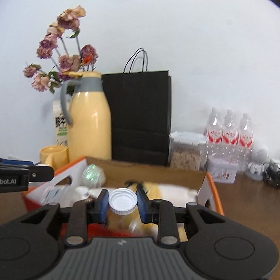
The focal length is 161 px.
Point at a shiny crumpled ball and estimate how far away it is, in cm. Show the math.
Location: (91, 173)
Opposite edges: (82, 173), (105, 181)
Size in the image = sqrt((105 - 82)^2 + (181 - 173)^2) = 24 px
True size ≈ 6.2 cm
Distance = focal length * true size / size in the image = 161 * 6.2 / 24 = 41.6 cm
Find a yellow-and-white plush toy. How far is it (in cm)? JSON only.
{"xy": [170, 191], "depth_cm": 24.5}
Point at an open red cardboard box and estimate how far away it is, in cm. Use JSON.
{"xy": [212, 195], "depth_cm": 26.1}
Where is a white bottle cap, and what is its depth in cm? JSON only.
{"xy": [122, 201], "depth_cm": 12.6}
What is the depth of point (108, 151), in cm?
49.3
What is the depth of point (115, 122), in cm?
55.7
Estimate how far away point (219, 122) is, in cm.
48.1
